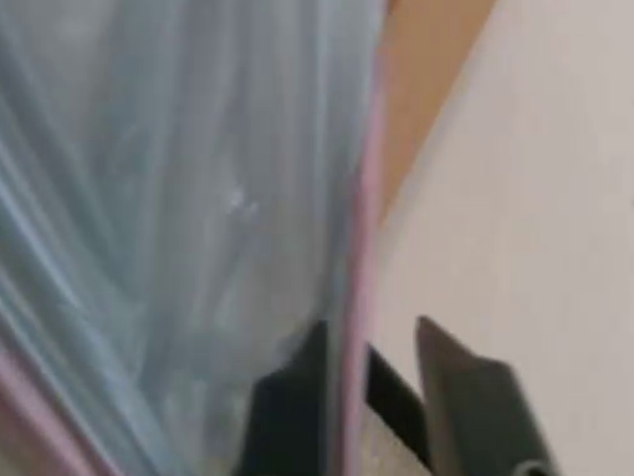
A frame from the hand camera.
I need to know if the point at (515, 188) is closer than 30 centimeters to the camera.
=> nope
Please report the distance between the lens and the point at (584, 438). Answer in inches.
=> 26.7 inches
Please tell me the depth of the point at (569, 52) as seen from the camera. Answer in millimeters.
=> 629 millimeters
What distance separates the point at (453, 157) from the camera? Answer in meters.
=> 0.691 meters
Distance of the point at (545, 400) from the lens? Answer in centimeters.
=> 68.6 centimeters
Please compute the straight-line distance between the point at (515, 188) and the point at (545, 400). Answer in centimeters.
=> 18.9 centimeters
